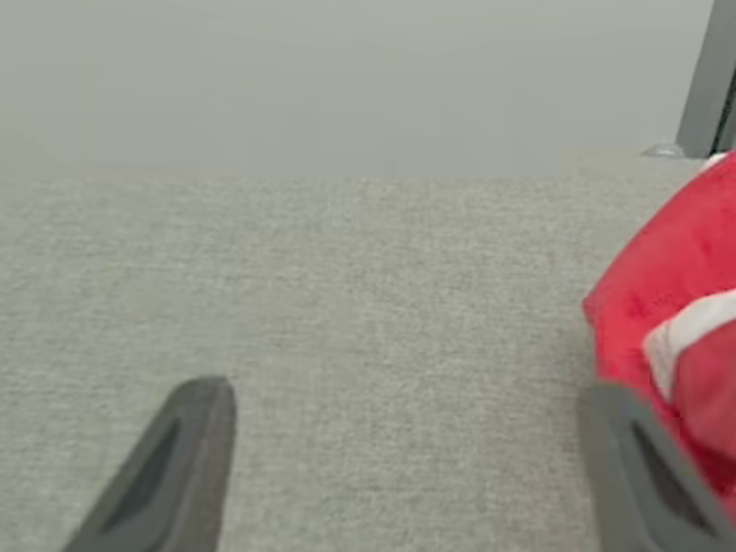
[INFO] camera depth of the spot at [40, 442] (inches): 8.5
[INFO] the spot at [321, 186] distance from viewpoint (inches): 13.7
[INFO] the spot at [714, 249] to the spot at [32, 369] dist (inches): 6.7
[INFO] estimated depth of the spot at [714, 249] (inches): 8.2
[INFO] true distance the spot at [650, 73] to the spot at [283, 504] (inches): 21.8
